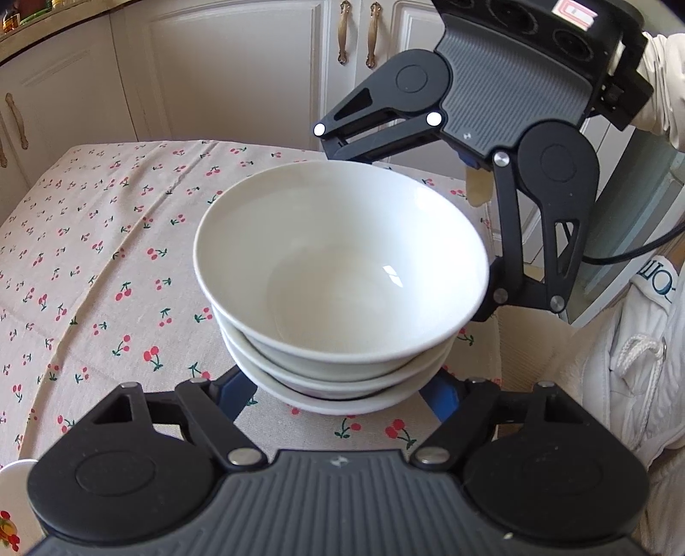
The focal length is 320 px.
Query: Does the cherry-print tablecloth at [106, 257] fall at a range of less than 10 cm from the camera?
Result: No
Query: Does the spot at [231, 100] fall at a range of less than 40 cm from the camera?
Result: No
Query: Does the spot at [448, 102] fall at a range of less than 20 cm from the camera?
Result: Yes
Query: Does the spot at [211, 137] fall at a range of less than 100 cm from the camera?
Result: Yes
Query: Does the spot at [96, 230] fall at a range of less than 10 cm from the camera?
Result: No
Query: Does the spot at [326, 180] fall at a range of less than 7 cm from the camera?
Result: No
